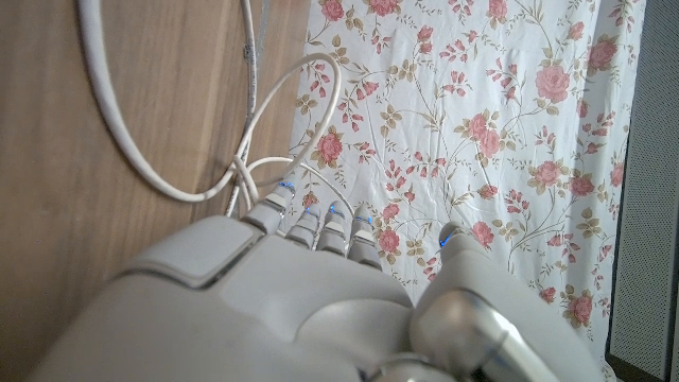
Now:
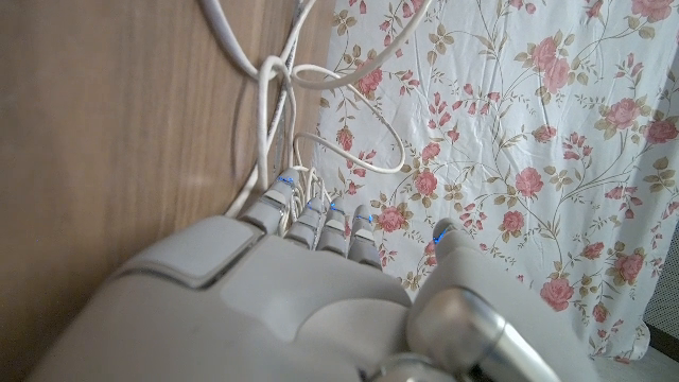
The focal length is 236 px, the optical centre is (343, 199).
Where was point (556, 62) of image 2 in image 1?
[487, 132]
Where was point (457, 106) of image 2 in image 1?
[410, 171]
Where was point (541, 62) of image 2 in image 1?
[476, 133]
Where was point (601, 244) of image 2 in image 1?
[552, 289]
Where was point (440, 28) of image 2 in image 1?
[389, 107]
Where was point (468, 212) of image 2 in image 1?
[430, 266]
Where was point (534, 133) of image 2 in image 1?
[479, 191]
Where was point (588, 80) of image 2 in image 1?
[515, 146]
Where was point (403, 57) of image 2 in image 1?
[360, 131]
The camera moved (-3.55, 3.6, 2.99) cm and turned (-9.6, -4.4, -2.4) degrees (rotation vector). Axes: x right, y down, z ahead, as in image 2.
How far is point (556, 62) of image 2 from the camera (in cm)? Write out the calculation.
Same point in image 1: (487, 132)
Lens distortion: small, but non-square pixels can throw off triangulation
Depth by eye ~ 48.0 cm
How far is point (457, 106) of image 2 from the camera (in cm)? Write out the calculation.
Same point in image 1: (410, 171)
Lens distortion: small, but non-square pixels can throw off triangulation
Depth by eye ~ 49.6 cm
